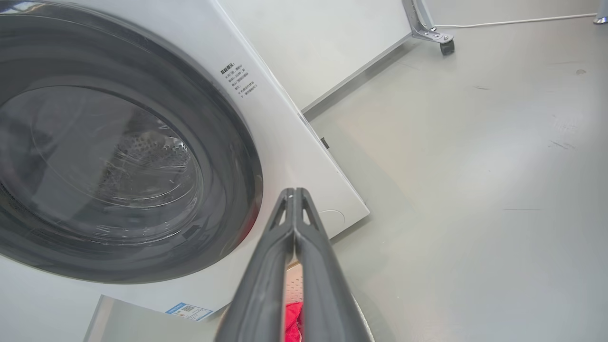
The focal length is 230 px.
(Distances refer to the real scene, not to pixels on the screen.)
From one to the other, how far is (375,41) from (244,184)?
2.796 feet

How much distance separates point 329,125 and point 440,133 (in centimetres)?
48.9

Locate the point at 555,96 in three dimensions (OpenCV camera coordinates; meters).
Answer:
(0.587, -0.212, 0.516)

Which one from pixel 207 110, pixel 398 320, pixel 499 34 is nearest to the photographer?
pixel 207 110

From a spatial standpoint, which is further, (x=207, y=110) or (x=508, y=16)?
(x=508, y=16)

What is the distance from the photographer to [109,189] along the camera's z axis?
0.434 meters

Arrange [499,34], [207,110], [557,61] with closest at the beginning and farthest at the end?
1. [207,110]
2. [557,61]
3. [499,34]

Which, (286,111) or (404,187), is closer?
(286,111)

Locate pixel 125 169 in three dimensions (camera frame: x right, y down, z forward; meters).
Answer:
(-0.334, -0.032, 0.421)

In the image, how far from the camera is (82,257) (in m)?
0.438

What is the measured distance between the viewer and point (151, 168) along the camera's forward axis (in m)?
0.431

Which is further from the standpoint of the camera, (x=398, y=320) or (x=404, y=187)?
(x=404, y=187)

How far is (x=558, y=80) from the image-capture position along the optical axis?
532 millimetres

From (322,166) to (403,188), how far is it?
28.1cm

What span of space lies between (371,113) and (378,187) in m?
0.373

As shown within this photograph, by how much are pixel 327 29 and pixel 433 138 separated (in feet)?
1.862

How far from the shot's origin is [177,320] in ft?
2.637

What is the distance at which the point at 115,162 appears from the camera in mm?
407

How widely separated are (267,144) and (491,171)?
495mm

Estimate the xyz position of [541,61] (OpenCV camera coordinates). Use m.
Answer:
(0.630, -0.334, 0.587)

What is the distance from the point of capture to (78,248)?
42.9cm

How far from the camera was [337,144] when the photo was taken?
3.019 feet

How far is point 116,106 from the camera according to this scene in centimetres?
33.3
